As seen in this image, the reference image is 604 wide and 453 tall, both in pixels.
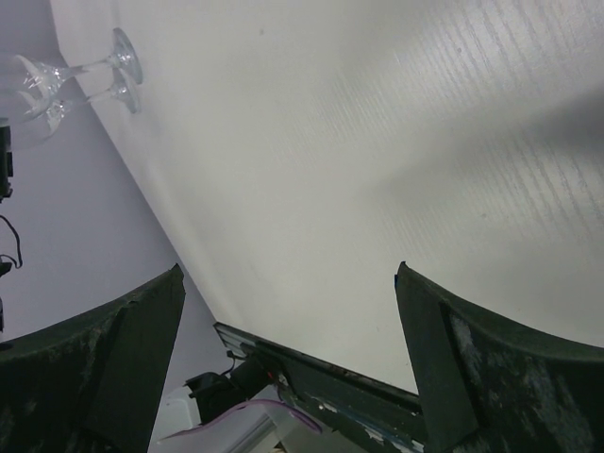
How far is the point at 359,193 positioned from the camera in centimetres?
25.6

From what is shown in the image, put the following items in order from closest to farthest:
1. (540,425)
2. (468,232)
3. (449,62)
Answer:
1. (540,425)
2. (449,62)
3. (468,232)

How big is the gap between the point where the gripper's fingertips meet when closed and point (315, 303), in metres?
0.26

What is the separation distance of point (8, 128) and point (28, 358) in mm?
502

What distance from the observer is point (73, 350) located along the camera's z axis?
78mm

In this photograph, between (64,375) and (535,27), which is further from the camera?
(535,27)

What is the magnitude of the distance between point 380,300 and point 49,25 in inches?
34.22

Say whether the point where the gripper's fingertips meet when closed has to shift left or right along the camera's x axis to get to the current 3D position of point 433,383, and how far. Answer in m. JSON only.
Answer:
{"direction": "right", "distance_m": 0.044}

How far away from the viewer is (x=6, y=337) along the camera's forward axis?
0.76 meters

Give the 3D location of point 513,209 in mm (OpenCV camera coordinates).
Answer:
(99, -9, 174)

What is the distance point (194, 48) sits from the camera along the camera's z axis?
336mm

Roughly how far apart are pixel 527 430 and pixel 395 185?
0.566 feet

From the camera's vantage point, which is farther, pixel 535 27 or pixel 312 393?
pixel 312 393

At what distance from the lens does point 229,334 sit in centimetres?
86.3

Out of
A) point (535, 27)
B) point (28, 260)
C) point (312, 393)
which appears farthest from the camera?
point (28, 260)

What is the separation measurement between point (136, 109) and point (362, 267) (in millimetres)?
467

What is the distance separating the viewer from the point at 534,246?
6.87 inches

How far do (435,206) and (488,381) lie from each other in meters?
0.14

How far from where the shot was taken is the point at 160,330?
124mm

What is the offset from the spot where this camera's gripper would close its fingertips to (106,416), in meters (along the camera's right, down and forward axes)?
(-0.043, 0.027, -0.059)

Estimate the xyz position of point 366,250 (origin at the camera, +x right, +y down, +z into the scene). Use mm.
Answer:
(47, 17, 281)

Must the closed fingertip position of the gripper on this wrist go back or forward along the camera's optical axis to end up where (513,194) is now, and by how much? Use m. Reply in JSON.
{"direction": "forward", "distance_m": 0.021}

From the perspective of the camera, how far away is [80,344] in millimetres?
80

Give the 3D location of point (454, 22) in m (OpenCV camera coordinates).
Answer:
(0.063, -0.087, 0.154)

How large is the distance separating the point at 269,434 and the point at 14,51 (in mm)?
1083

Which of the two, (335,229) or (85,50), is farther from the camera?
(85,50)

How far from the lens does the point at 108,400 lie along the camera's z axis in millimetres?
91
